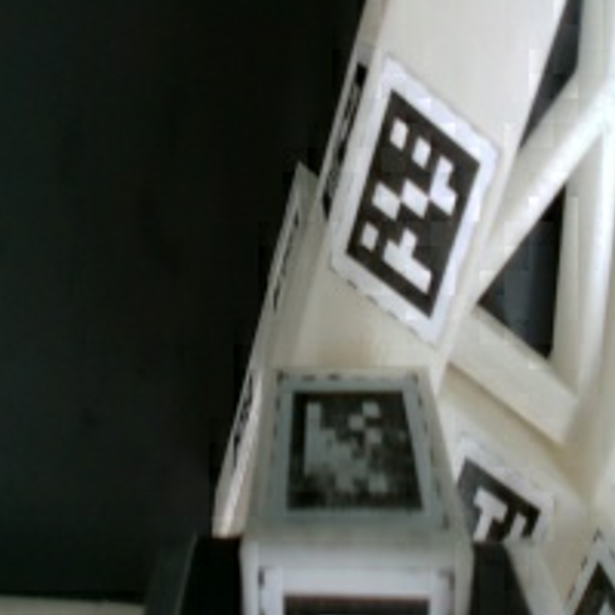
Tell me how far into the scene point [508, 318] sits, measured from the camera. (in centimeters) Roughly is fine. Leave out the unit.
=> 21
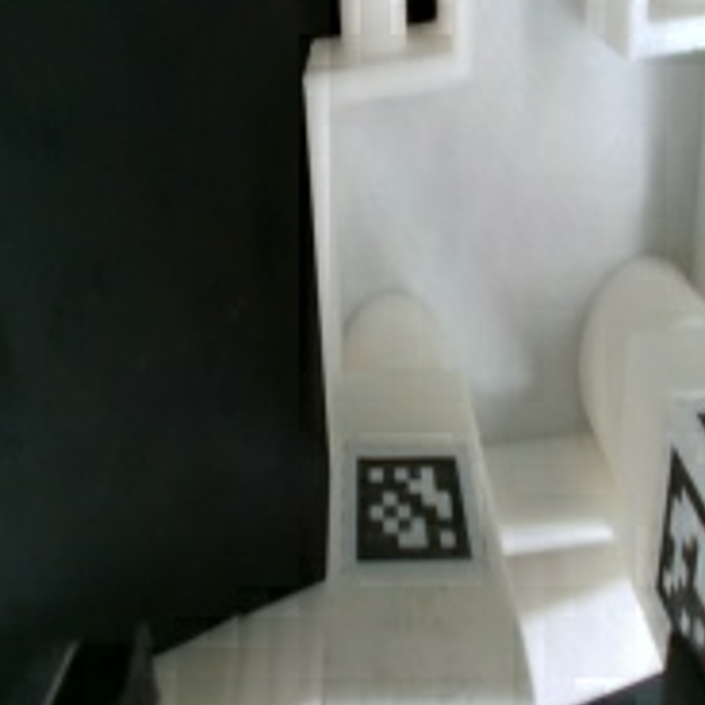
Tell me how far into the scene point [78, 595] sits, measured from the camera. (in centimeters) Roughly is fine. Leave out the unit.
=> 19
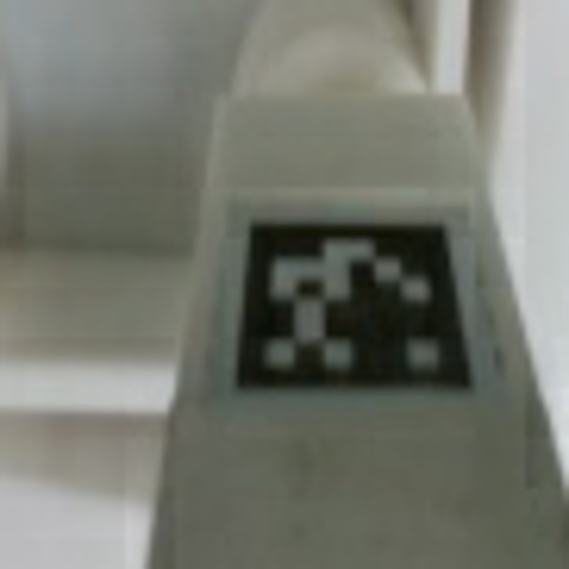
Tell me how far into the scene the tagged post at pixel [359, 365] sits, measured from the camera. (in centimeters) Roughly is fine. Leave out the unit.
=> 8
